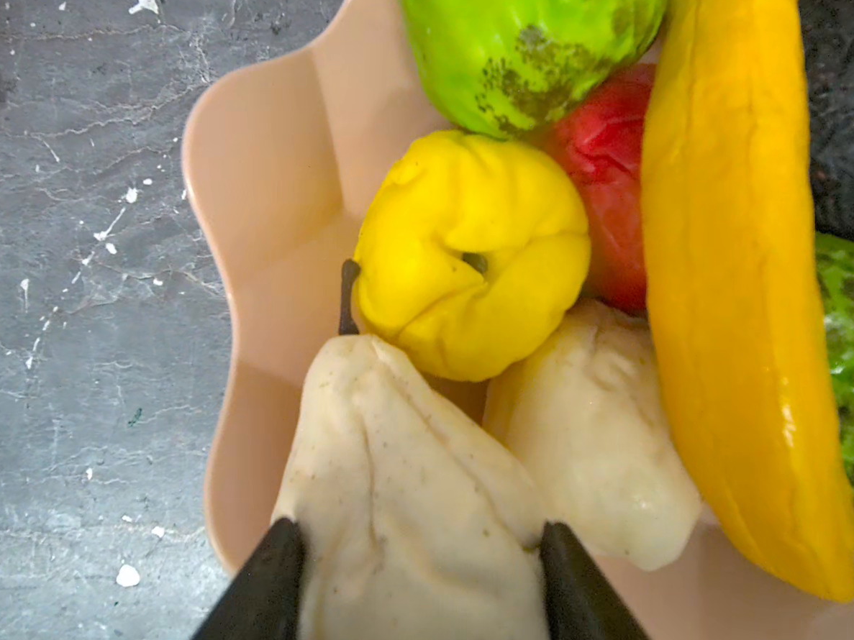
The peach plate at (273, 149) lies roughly 0.103 metres from the fingertips.
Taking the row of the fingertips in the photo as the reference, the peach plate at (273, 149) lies above it.
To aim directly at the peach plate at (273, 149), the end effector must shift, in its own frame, up.
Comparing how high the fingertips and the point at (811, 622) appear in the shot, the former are higher.
